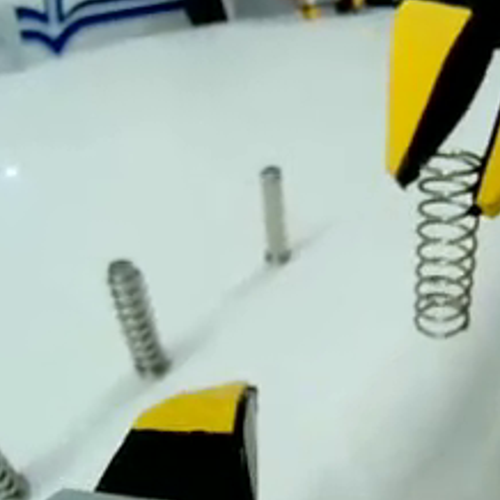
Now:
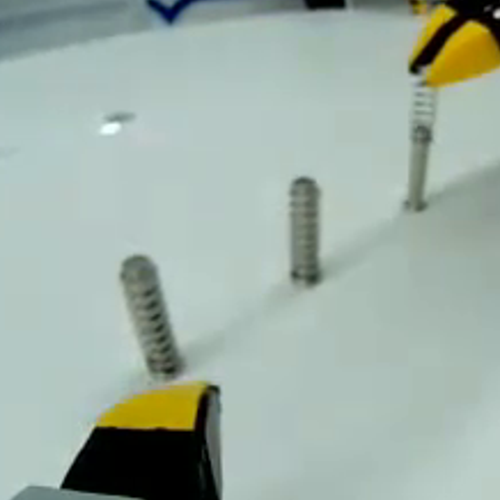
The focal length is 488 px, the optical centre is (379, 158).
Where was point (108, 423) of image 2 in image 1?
on the gripper
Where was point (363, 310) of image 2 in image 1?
hidden
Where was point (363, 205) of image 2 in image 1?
[221, 261]
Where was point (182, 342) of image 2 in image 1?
[18, 466]
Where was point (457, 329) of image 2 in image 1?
[330, 417]
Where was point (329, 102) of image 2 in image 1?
[194, 133]
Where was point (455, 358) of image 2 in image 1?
[329, 458]
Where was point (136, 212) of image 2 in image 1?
out of view
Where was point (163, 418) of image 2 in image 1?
on the gripper
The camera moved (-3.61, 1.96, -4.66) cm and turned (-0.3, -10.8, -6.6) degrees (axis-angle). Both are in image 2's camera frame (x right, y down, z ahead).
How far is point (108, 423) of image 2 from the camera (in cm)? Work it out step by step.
Match in image 1: it moves with the camera, so can't triangulate
Estimated depth ≈ 7.6 cm
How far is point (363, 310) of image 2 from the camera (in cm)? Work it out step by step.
Match in image 1: hidden, so can't triangulate
Estimated depth ≈ 23.4 cm
